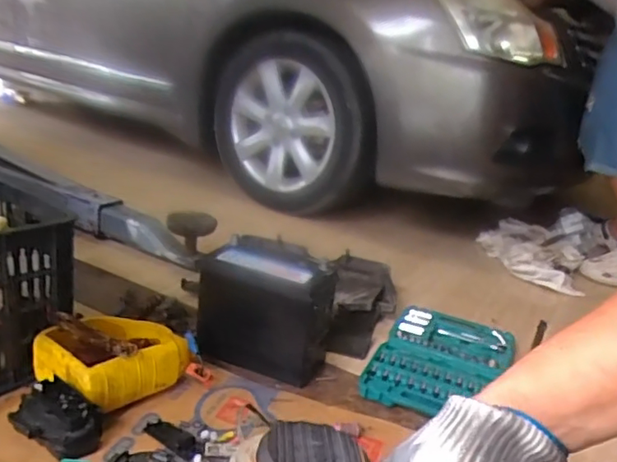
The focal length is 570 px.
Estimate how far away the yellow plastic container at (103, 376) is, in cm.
92.8
